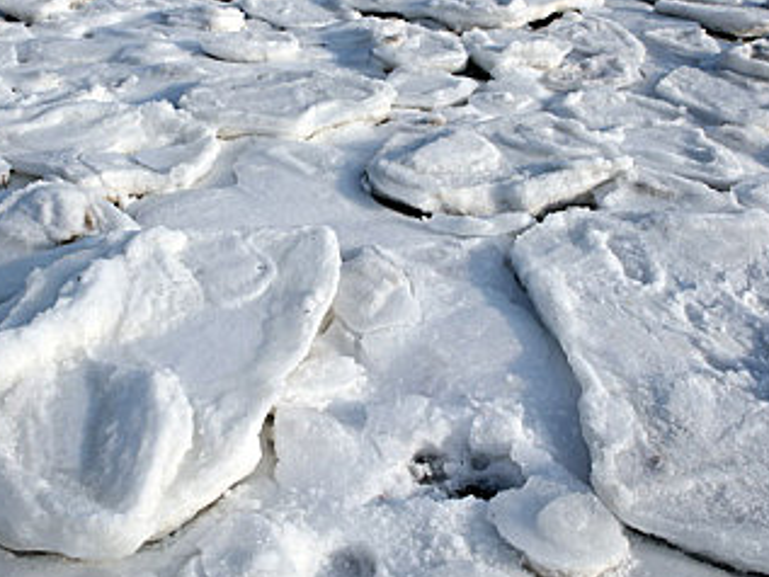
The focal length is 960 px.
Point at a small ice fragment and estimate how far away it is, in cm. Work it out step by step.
Position in the image: (561, 532)
Opposite edges: (496, 495), (622, 563)
Apparent size = √((622 - 496)² + (563 - 495)²) = 143 px
Actual size ≈ 26.1 cm
Distance = focal length × actual size / apparent size = 960 × 26.1 / 143 = 175.2 cm
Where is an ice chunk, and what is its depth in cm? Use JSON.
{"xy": [112, 389], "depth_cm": 196.8}
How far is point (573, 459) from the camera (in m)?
1.952
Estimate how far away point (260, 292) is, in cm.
226.4
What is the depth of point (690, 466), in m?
1.891
